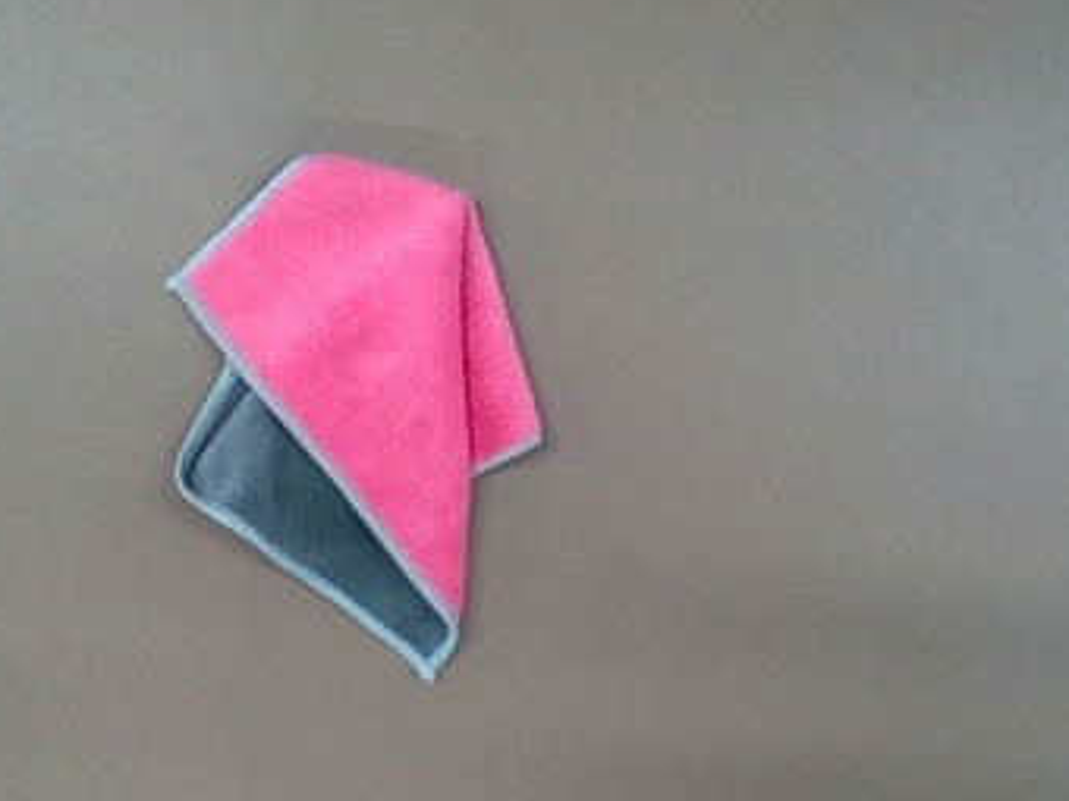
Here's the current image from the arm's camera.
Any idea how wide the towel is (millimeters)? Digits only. 163
